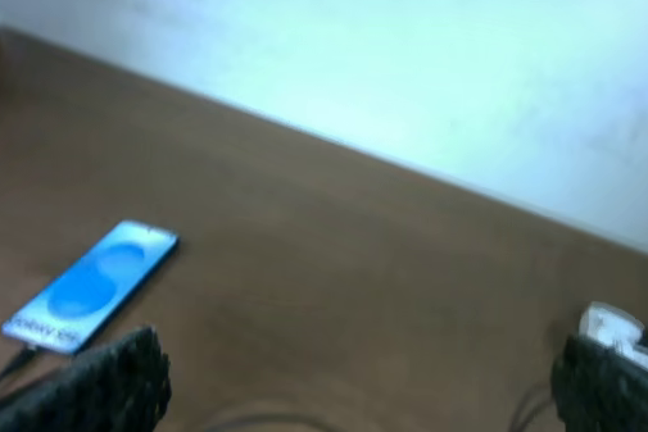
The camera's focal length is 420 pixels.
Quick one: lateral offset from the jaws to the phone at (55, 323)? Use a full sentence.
Compared with the fingertips, the phone at (55, 323) sits off to the side by 27.5 centimeters to the left.
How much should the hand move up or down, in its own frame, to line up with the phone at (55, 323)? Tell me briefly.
The gripper should go 18.0 centimeters down.
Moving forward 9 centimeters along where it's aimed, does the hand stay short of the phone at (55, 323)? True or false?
True.
